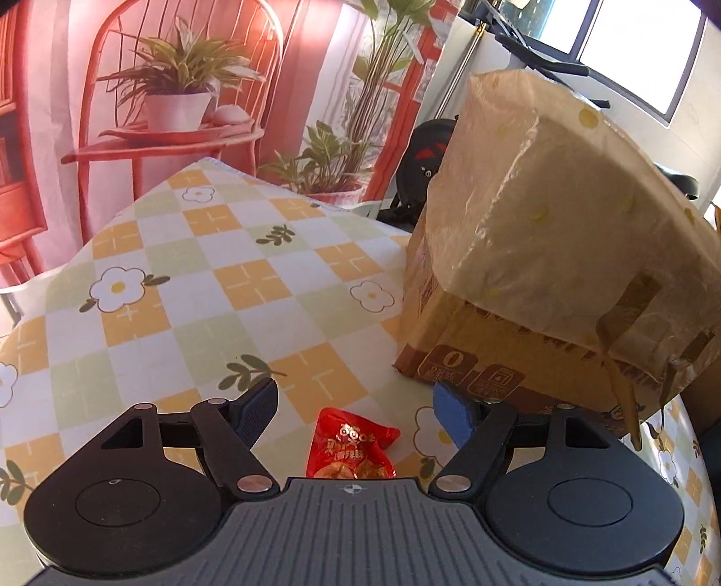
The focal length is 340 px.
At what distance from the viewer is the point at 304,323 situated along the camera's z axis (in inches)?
10.86

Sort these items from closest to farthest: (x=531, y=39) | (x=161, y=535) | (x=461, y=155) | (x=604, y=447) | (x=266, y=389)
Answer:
(x=161, y=535) → (x=604, y=447) → (x=266, y=389) → (x=461, y=155) → (x=531, y=39)

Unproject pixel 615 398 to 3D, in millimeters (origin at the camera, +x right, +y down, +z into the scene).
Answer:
(232, 83, 222)

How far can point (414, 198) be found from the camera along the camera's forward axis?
1.296 metres

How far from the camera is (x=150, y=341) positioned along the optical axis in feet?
0.717

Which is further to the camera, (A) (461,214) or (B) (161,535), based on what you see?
(A) (461,214)

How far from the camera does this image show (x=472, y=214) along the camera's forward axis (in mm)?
181

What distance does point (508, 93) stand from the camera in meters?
0.142

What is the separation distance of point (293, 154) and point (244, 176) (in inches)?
15.59

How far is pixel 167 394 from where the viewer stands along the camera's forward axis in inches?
7.74

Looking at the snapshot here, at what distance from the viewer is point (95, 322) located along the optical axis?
0.210m

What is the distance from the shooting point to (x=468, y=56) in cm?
112.8

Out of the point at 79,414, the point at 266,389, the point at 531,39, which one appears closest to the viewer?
the point at 266,389

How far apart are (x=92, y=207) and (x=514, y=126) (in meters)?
0.755

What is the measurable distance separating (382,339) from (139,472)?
0.795 ft

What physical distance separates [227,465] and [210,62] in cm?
69.6

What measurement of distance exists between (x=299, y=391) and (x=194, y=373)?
0.076 meters

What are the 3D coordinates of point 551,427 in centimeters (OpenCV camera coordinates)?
(5.5, 3.4, 7.7)

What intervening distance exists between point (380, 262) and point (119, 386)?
0.919 ft

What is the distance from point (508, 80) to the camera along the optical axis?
0.141 metres

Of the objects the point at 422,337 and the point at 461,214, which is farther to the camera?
the point at 422,337

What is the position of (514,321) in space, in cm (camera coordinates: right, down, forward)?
(10.1, 1.1, 19.4)

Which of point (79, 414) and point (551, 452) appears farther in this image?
point (79, 414)
